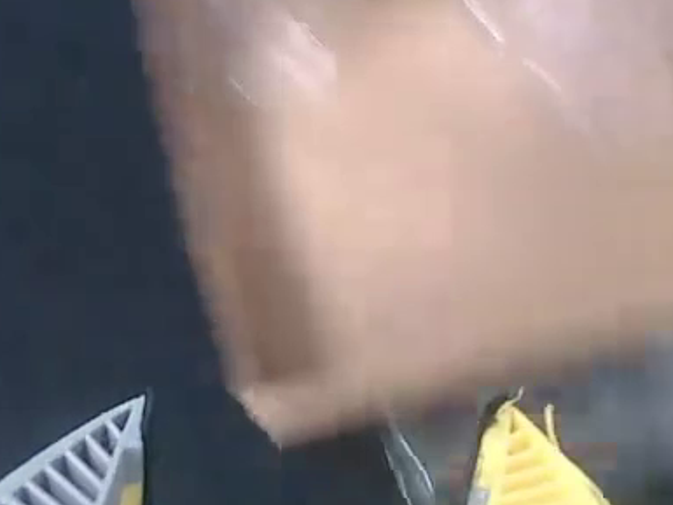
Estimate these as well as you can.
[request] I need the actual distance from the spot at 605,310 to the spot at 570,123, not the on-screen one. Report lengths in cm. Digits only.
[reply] 5.9
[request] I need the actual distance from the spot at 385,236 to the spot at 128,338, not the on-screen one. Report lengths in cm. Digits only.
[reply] 8.3
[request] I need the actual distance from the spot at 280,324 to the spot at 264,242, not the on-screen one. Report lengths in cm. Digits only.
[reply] 2.6
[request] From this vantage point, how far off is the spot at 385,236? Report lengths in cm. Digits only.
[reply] 24.3
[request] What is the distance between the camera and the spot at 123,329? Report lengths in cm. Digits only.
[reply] 23.4
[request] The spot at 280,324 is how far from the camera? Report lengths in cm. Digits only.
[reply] 23.5
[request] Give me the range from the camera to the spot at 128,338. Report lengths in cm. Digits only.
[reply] 23.4
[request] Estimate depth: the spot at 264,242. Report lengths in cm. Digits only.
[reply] 24.2
